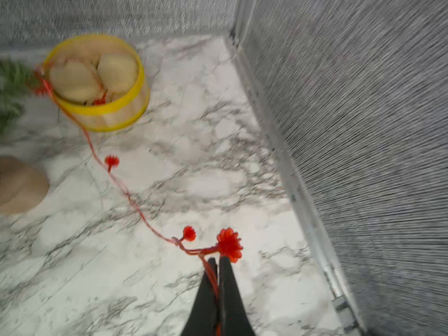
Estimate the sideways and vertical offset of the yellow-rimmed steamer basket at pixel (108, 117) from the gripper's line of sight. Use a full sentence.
You point straight at the yellow-rimmed steamer basket at pixel (108, 117) after moving 0.191 meters left and 0.010 meters up.
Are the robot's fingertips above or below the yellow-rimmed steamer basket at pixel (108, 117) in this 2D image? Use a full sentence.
In the 2D image, the robot's fingertips are below the yellow-rimmed steamer basket at pixel (108, 117).
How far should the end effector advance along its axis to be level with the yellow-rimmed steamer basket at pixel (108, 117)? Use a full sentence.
Along the gripper's pointing direction, the yellow-rimmed steamer basket at pixel (108, 117) lies ahead of the fingertips by 0.257 meters.
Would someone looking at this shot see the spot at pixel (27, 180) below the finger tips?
No.
